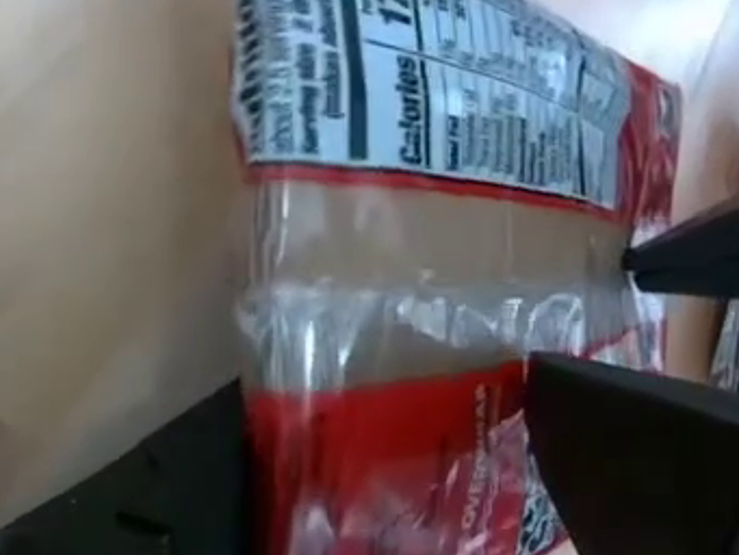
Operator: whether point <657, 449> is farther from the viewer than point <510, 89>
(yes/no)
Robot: no
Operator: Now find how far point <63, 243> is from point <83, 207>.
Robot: Straight-line distance, point <83, 207> to point <63, 243>: 5 millimetres.
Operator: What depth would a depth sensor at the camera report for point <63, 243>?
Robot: The range from the camera to point <63, 243> is 85 millimetres.
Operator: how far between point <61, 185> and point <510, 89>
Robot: The distance from point <61, 185> to point <510, 89> is 75 millimetres.
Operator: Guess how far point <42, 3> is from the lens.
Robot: From the lens, point <42, 3> is about 82 millimetres away.
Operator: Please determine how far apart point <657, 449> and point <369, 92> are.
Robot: Between point <657, 449> and point <369, 92>, the distance is 56 millimetres.
